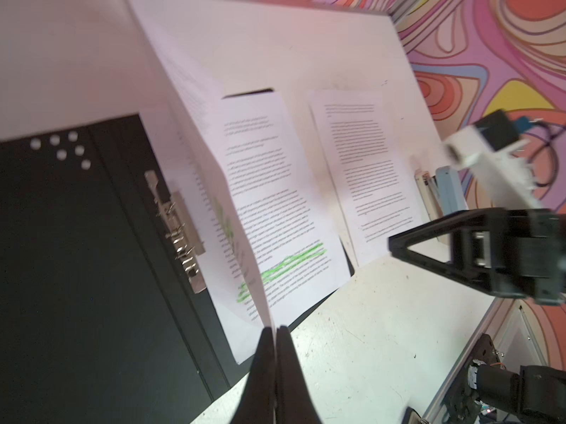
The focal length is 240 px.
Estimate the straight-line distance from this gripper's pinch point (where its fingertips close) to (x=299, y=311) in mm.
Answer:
246

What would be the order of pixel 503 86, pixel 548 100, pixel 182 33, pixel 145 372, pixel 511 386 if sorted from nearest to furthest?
pixel 145 372, pixel 182 33, pixel 511 386, pixel 548 100, pixel 503 86

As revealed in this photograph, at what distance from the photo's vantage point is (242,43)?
36.7 cm

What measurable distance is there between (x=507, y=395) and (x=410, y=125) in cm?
50.4

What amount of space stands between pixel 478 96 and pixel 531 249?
567mm

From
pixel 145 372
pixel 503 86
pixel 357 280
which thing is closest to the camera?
pixel 145 372

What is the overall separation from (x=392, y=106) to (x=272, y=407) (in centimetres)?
60.5

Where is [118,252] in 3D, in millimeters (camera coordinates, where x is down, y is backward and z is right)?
(38, -234, -168)

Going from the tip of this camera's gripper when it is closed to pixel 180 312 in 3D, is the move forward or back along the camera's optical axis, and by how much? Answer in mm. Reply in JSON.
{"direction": "forward", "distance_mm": 160}

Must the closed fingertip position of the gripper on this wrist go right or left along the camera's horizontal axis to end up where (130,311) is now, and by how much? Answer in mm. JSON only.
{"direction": "left", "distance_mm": 147}

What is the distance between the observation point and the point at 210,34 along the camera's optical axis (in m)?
0.34

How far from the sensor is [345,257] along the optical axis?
386mm

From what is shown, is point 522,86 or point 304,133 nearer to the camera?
point 304,133

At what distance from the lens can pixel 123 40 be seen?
27.6 cm

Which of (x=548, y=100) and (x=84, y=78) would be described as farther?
(x=548, y=100)

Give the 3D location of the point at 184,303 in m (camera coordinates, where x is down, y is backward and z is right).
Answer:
(0.095, -0.258, -0.109)

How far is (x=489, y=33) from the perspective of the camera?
54.7cm

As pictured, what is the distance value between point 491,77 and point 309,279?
0.62 metres

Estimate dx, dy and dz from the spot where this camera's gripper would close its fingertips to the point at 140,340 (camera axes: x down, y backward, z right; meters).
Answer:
(0.070, -0.136, -0.136)

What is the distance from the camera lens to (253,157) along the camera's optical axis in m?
0.34

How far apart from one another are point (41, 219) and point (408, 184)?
0.58 meters

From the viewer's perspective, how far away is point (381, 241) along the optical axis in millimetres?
438

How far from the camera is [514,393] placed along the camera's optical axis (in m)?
0.42

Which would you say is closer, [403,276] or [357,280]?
[357,280]

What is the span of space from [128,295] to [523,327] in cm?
88.9

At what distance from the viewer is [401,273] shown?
0.45 meters

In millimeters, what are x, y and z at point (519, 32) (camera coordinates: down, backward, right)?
(-348, -512, 487)
